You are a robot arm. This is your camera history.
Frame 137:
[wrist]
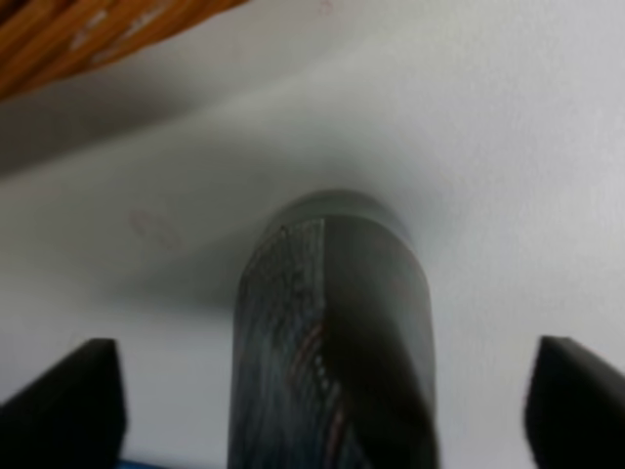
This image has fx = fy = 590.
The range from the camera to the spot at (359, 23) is 15.6 centimeters.
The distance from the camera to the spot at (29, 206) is 18.0 centimeters.
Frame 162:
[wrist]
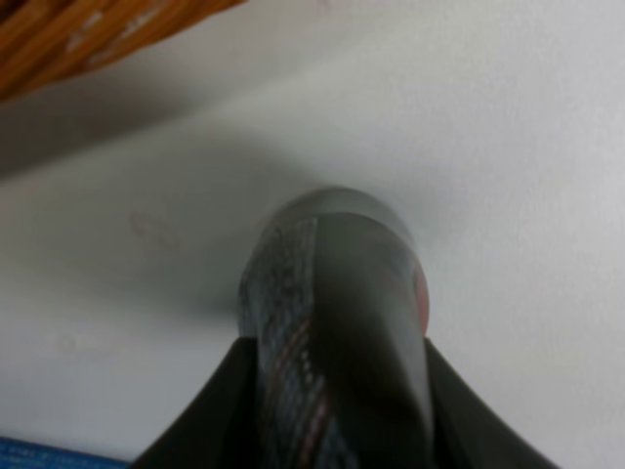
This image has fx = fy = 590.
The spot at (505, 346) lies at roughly 18.1 centimeters from the camera.
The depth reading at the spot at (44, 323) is 19.2 centimeters.
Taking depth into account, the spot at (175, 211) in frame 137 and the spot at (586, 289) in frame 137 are 12.4 centimeters apart.
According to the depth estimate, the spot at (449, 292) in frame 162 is 17.7 centimeters from the camera.
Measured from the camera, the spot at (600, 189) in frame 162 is 16.4 centimeters away.
